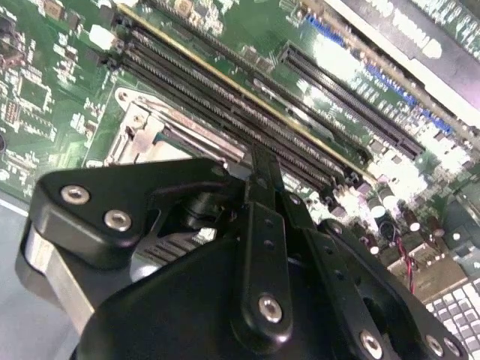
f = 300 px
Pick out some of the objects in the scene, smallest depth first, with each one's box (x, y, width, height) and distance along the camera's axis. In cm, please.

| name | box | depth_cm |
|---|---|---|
| black memory slot | [280, 44, 145, 116] | 14.2 |
| black expansion slot | [142, 0, 222, 154] | 14.5 |
| black memory slot | [122, 58, 208, 131] | 15.6 |
| black memory slot | [130, 42, 212, 135] | 15.7 |
| green circuit board | [0, 0, 478, 217] | 17.3 |
| cylindrical capacitor | [379, 188, 19, 20] | 17.5 |
| red and black wire | [380, 221, 35, 73] | 17.8 |
| cylindrical capacitor | [368, 197, 18, 21] | 18.0 |
| cylindrical capacitor | [427, 216, 19, 22] | 18.1 |
| cylindrical capacitor | [402, 208, 19, 24] | 18.4 |
| cylindrical capacitor | [364, 232, 16, 23] | 19.4 |

